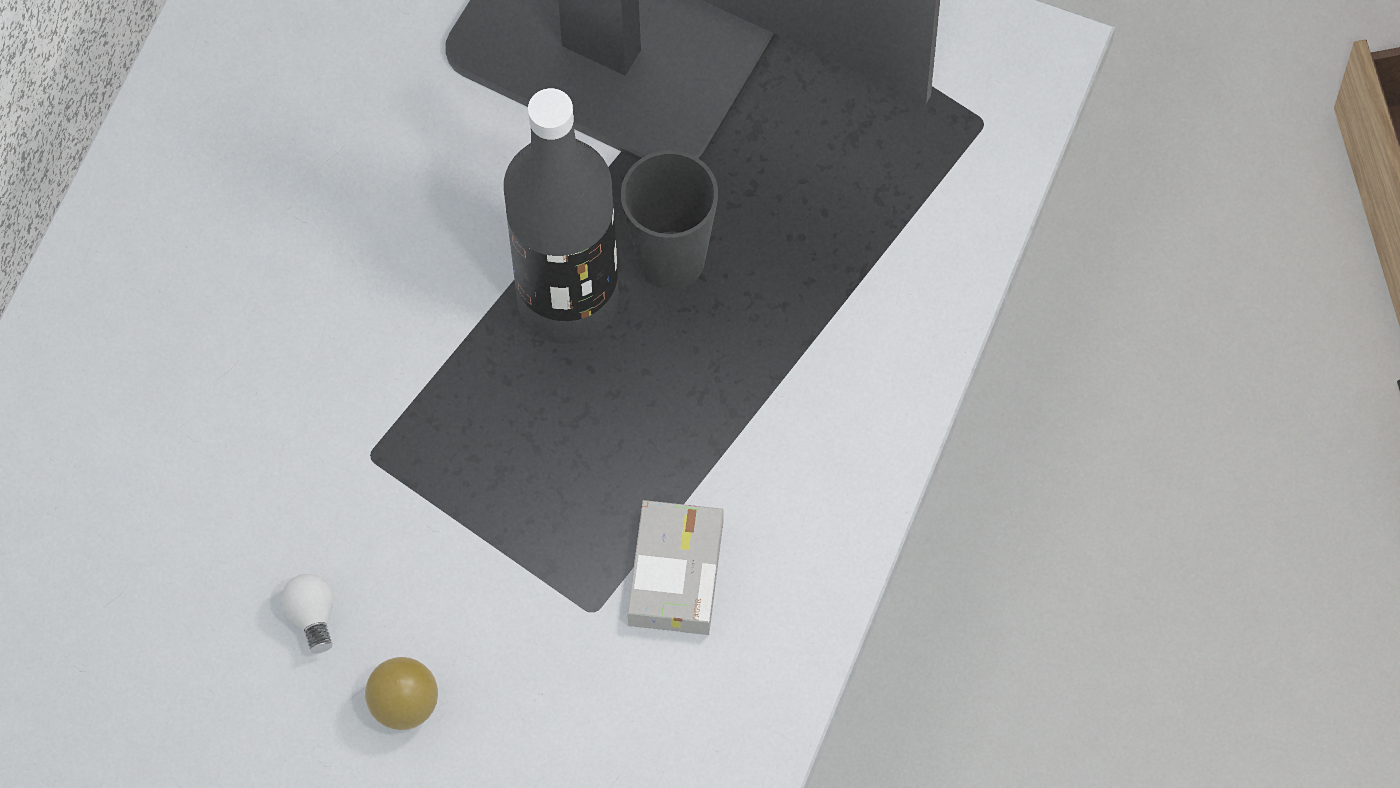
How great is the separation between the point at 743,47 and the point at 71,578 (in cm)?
64.8

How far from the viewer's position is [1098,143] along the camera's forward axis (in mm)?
3702

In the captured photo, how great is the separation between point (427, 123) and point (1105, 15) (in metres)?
1.018

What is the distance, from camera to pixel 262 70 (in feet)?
9.743

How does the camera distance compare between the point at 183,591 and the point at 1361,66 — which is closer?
the point at 183,591

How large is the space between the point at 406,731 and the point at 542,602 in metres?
0.136

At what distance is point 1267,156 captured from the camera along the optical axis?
3.695 m

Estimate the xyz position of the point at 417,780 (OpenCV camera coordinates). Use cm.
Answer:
(-19.9, 27.3, 274.1)

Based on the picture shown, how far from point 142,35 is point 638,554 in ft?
2.422

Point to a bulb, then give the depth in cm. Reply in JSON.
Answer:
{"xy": [309, 609], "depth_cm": 275.9}

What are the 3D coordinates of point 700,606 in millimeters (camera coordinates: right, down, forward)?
(0, 151, 2763)

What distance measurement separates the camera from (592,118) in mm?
2939

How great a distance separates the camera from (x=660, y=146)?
2.929 meters

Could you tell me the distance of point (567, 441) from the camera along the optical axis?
2844 mm

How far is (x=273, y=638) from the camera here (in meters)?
2.785

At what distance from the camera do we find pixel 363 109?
295.5 centimetres

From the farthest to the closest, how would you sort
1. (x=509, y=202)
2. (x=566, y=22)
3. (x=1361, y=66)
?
(x=1361, y=66) → (x=566, y=22) → (x=509, y=202)

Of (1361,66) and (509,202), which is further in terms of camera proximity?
(1361,66)

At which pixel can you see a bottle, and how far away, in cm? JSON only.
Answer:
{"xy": [561, 227], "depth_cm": 270.1}
